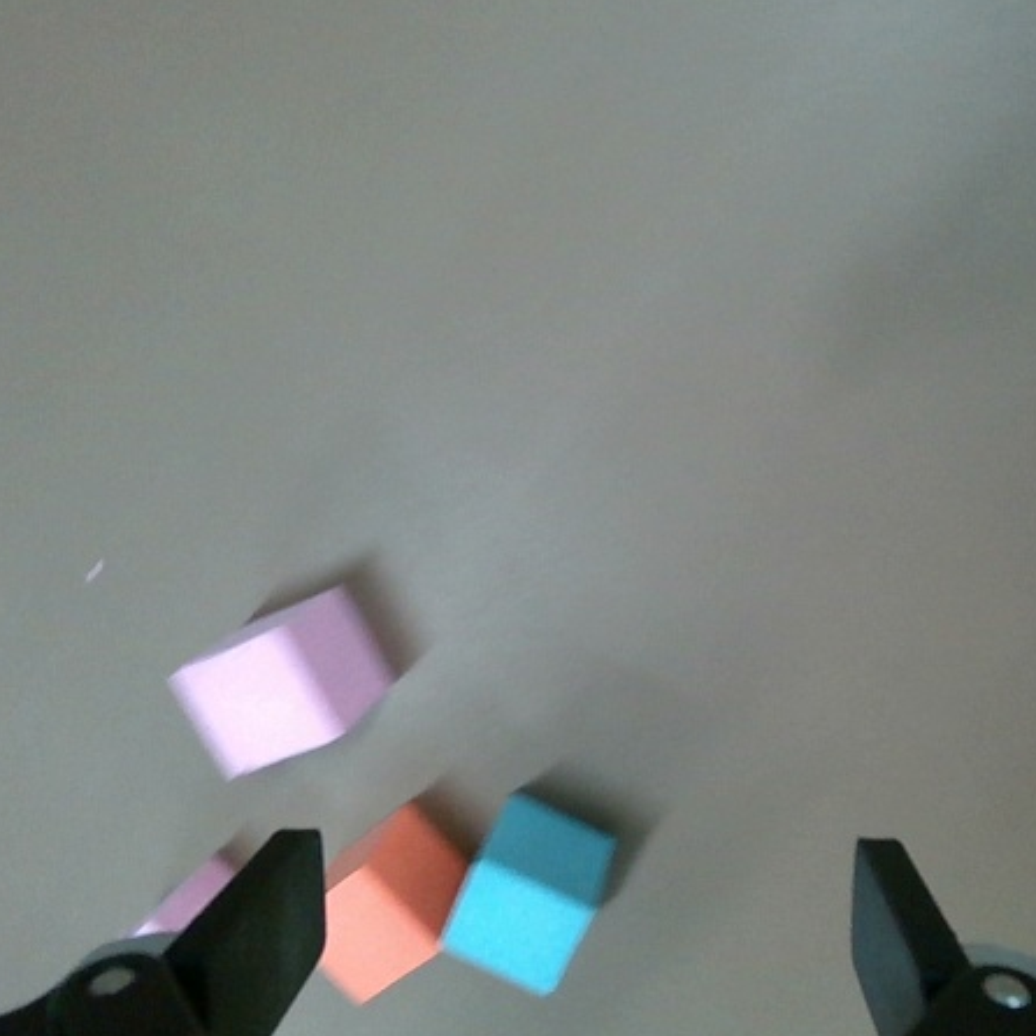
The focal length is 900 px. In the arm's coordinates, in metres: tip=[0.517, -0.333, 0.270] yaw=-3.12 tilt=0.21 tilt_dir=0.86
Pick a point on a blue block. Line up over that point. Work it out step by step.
Blue block: at (526, 911)
Spot straight below the gripper: (707, 533)
Error right in the picture: about -0.084 m
Error up in the picture: about -0.176 m
Picture right, in the arm's axes = (cos(yaw), sin(yaw)) = (cos(-3.12), sin(-3.12)) = (-1.000, -0.022)
Picture up, in the arm's axes = (-sin(yaw), cos(yaw)) = (0.022, -1.000)
Move = error right * picture right + error up * picture up = -0.084 * (-1.000, -0.022) + (-0.176) * (0.022, -1.000) = (0.080, 0.178) m
Goal = tip + move = (0.517, -0.333) + (0.080, 0.178) = (0.597, -0.155) m
Distance to move = sqrt(0.080^2 + 0.178^2) = 0.195 m
Lined up before the move (within 0.02 m)? 0.195 >= 0.02, so no
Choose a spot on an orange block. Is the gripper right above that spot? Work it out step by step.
Orange block: at (396, 883)
Spot straight below the gripper: (707, 533)
Error right in the picture: about -0.161 m
Error up in the picture: about -0.184 m
Picture right, in the arm's axes = (cos(yaw), sin(yaw)) = (cos(-3.12), sin(-3.12)) = (-1.000, -0.022)
Picture up, in the arm's axes = (-sin(yaw), cos(yaw)) = (0.022, -1.000)
Move = error right * picture right + error up * picture up = -0.161 * (-1.000, -0.022) + (-0.184) * (0.022, -1.000) = (0.157, 0.188) m
Goal = tip + move = (0.517, -0.333) + (0.157, 0.188) = (0.674, -0.145) m
Distance to move = sqrt(0.157^2 + 0.188^2) = 0.245 m
Lined up (within 0.02 m)? 0.245 >= 0.02, so no
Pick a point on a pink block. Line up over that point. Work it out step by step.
Pink block: at (286, 684)
Spot straight below the gripper: (707, 533)
Error right in the picture: about -0.191 m
Error up in the picture: about -0.061 m
Picture right, in the arm's axes = (cos(yaw), sin(yaw)) = (cos(-3.12), sin(-3.12)) = (-1.000, -0.022)
Picture up, in the arm's axes = (-sin(yaw), cos(yaw)) = (0.022, -1.000)
Move = error right * picture right + error up * picture up = -0.191 * (-1.000, -0.022) + (-0.061) * (0.022, -1.000) = (0.190, 0.065) m
Goal = tip + move = (0.517, -0.333) + (0.190, 0.065) = (0.707, -0.268) m
Distance to move = sqrt(0.190^2 + 0.065^2) = 0.201 m
Lined up before the move (within 0.02 m)? 0.201 >= 0.02, so no
